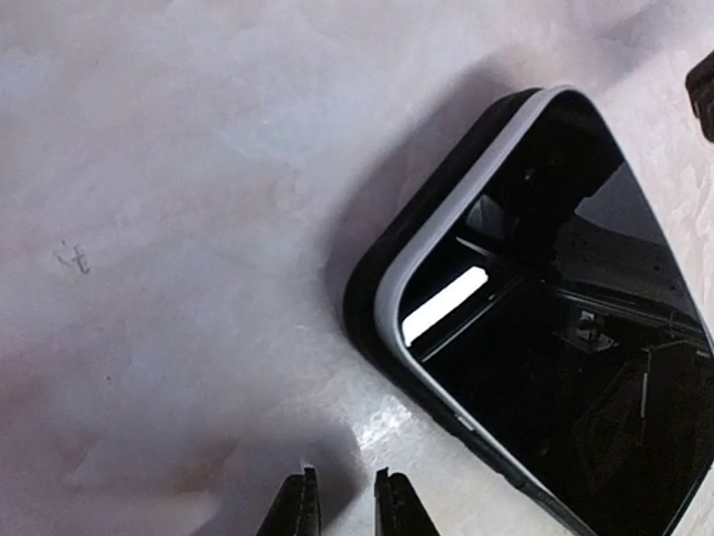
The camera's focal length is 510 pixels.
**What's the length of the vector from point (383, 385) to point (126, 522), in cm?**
6.1 centimeters

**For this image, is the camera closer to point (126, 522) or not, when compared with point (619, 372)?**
yes

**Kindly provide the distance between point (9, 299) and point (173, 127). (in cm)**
4.5 centimeters

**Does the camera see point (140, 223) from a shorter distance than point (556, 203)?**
yes

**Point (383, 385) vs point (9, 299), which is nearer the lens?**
point (9, 299)

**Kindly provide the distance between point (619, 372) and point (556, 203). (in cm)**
5.1 centimeters

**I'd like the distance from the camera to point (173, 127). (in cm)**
8.8 centimeters

